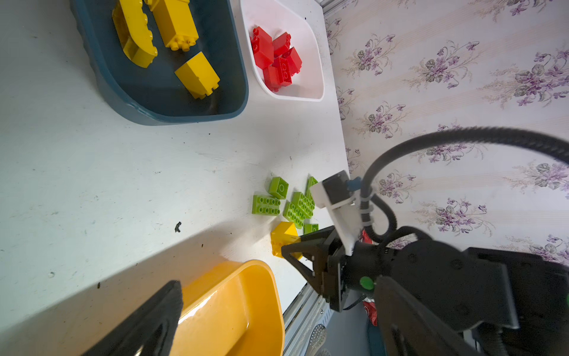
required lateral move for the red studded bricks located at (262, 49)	left
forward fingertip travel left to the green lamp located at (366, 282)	0.10 m
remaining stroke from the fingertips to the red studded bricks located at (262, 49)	0.36 m
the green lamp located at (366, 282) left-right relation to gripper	right
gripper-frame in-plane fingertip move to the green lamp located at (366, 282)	0.10 m to the right, 0.13 m down
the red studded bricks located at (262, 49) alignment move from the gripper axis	0.03 m to the left, 0.12 m up
